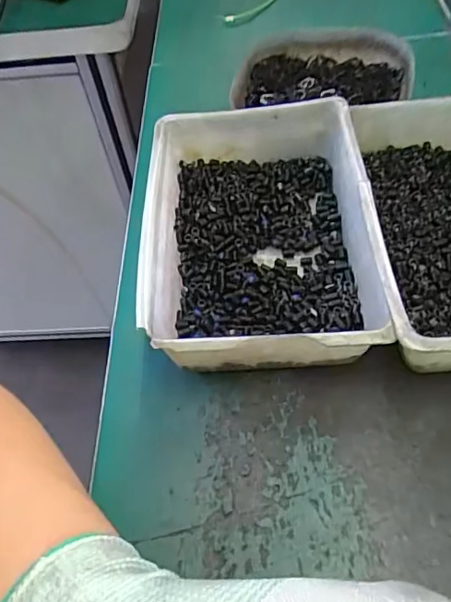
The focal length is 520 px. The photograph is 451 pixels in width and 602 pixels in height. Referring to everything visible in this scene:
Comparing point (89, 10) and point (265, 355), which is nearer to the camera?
point (265, 355)

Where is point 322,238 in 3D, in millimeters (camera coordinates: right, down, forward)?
(67, -43, 357)

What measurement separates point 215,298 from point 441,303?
13.9 cm

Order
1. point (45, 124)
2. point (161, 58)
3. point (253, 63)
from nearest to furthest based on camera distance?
point (253, 63) < point (161, 58) < point (45, 124)

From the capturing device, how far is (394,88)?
1.410ft

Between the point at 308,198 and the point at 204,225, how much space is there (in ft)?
0.263

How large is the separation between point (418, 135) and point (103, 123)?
42.6 cm

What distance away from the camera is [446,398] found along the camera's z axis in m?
0.288

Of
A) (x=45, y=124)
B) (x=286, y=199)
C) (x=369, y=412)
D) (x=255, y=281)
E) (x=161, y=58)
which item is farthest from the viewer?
(x=45, y=124)

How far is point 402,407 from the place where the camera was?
11.35 inches

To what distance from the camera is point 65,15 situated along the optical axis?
0.609 metres

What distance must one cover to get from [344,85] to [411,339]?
0.904ft

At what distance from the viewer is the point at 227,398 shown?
0.307 meters

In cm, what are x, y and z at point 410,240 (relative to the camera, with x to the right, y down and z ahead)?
(11.8, -3.9, 32.6)

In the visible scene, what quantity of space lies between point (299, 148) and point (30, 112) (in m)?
0.412

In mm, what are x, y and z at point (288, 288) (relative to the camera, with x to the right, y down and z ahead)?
(41, -8, 332)

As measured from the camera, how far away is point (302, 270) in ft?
1.144

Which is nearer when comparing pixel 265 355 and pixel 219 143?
pixel 265 355

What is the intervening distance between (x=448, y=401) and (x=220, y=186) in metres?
0.215

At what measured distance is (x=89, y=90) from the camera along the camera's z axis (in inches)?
24.58

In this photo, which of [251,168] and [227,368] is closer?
[227,368]

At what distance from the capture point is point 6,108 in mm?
651

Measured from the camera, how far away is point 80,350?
1.117 m
